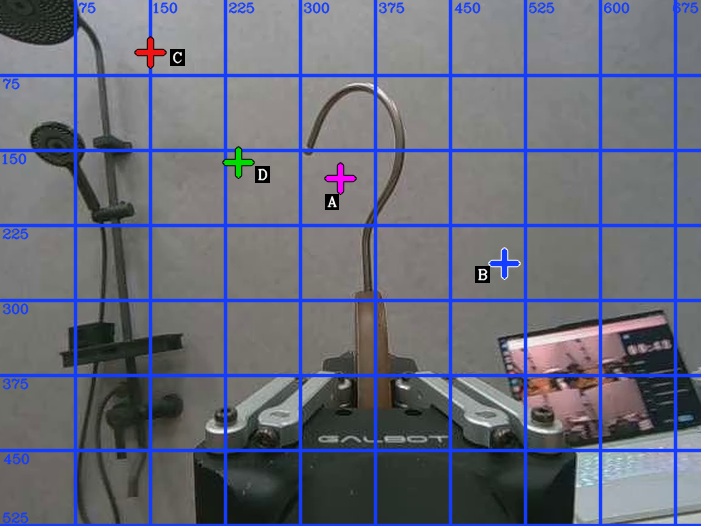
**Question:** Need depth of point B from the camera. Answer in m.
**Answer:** 1.17 metres

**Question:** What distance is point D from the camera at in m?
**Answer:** 1.28 metres

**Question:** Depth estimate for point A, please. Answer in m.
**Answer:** 1.24 metres

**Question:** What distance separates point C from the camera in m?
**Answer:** 1.35 metres

